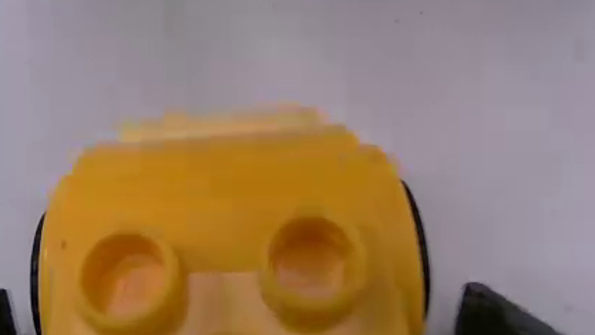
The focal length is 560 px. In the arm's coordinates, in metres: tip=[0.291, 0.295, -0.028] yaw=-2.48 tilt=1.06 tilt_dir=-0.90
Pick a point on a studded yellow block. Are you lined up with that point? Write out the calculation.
Studded yellow block: at (234, 281)
Going straight down, the gripper lands at: (237, 318)
Offset right in the image: about 0.000 m
Offset up in the image: about -0.004 m
Image right, in the arm's axes = (cos(yaw), sin(yaw)) = (cos(-2.48), sin(-2.48)) = (-0.789, -0.614)
Image up, in the arm's axes = (-sin(yaw), cos(yaw)) = (0.614, -0.789)
Move = offset right * image right + offset up * image up = 0.000 * (-0.789, -0.614) + (-0.004) * (0.614, -0.789) = (-0.002, 0.003) m
Goal = tip + move = (0.291, 0.295) + (-0.002, 0.003) = (0.289, 0.298) m
Length of the move = sqrt((-0.002)^2 + 0.003^2) = 0.004 m
Lined up (within 0.02 m)? 0.004 < 0.02, so yes
